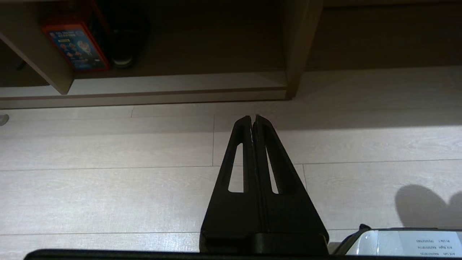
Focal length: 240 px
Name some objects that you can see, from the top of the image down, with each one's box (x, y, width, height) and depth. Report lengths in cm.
- wooden shelf cabinet: [0, 0, 462, 108]; 90.2 cm
- red box: [41, 5, 70, 67]; 75.0 cm

